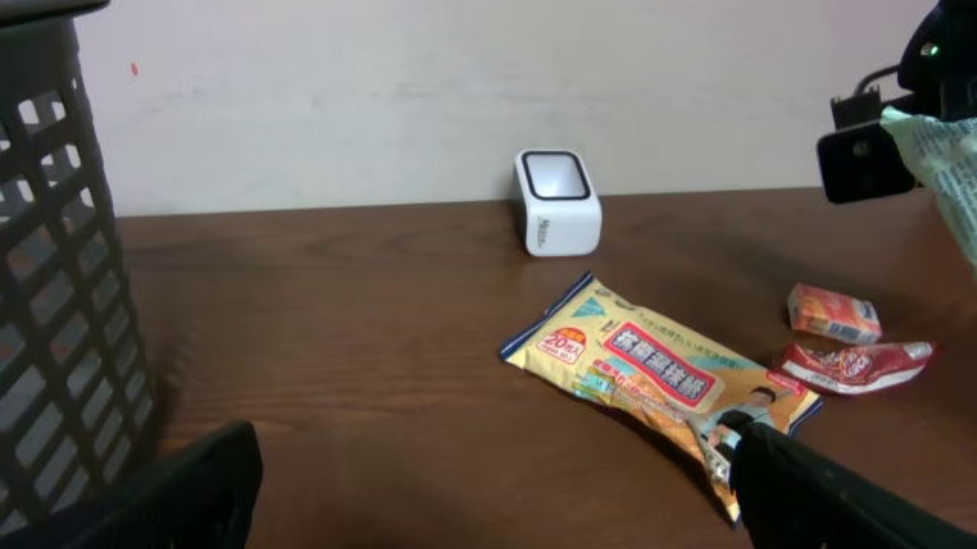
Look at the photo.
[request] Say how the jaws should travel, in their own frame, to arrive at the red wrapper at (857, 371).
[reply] 0.306 meters right / 0.182 meters down / 0.265 meters forward.
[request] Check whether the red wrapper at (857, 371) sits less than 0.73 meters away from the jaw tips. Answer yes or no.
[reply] Yes.
